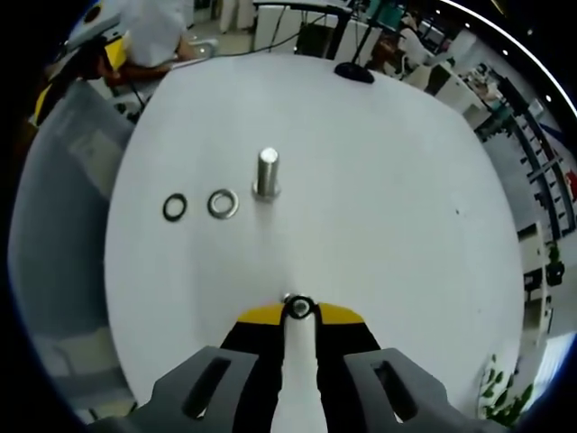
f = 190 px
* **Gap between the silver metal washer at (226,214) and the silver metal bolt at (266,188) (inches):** 0.8 inches
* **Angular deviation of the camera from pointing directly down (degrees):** 22°
